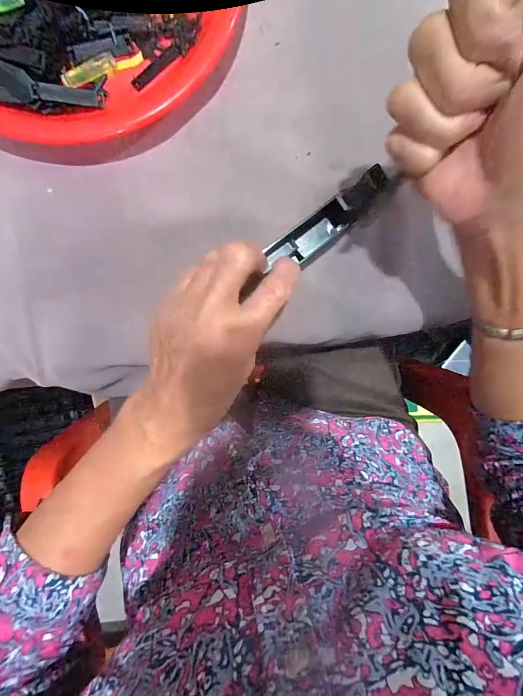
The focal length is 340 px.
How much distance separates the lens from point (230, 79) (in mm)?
255

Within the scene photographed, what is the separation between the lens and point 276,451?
11.99 inches

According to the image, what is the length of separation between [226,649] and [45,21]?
1.297 ft

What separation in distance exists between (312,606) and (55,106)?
36.3 centimetres

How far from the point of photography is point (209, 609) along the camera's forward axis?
19.1 centimetres

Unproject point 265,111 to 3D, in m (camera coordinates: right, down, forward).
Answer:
(0.003, -0.182, 0.259)

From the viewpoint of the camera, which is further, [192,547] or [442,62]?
[192,547]

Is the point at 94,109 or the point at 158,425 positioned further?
the point at 94,109

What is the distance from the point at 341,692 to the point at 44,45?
15.96 inches

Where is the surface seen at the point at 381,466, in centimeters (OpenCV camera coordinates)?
(11.0, 10.9, 30.8)

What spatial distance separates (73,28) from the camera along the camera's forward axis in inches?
9.21

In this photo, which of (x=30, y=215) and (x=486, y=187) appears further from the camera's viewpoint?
(x=30, y=215)

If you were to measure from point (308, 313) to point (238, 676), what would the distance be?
226mm

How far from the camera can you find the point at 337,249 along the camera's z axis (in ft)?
0.894

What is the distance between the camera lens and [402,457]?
1.103 ft

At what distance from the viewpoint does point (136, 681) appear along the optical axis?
0.176m

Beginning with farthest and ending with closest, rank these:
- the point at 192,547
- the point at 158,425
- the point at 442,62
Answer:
the point at 192,547 → the point at 158,425 → the point at 442,62

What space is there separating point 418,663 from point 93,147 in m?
0.370

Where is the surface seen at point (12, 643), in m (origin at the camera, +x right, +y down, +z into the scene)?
(-0.150, 0.178, 0.204)

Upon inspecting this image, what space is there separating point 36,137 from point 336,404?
355 millimetres

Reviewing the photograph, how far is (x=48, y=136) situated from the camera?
247 millimetres

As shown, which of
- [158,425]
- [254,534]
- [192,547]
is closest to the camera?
[158,425]

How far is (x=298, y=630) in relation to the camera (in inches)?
6.54
